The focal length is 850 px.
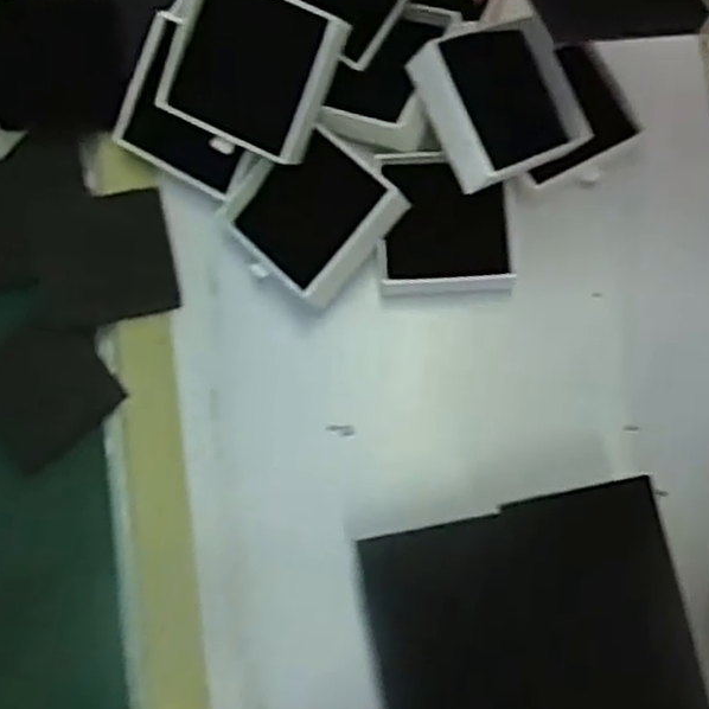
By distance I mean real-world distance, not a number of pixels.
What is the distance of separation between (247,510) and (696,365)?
31.6 cm

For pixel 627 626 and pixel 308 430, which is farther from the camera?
pixel 308 430

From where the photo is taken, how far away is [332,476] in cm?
56.3

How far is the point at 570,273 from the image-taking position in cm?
57.6

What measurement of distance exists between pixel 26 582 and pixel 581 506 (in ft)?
1.289

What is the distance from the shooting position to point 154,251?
0.579m

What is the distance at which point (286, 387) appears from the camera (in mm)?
570

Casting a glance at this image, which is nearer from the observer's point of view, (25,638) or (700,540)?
(700,540)

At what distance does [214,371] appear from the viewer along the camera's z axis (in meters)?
0.572

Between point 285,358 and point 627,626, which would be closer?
point 627,626

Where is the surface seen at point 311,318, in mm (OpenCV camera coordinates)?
(-28, -23, 571)

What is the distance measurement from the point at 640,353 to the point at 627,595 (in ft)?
0.624

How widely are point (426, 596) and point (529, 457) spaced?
0.487 feet

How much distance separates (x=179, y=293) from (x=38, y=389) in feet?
0.362

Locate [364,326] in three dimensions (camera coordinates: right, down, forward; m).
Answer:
(0.007, -0.018, 0.572)

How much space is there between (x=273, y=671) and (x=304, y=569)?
66mm

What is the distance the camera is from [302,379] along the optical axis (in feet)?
1.870

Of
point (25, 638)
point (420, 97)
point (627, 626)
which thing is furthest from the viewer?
point (25, 638)

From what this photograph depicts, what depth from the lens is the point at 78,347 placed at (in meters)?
0.572

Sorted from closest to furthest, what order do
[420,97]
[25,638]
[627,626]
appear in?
1. [627,626]
2. [420,97]
3. [25,638]

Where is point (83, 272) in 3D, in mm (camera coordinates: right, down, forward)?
(-178, -53, 573)

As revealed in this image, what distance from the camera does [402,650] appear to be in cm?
44.8

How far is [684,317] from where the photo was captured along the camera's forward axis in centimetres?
57.6
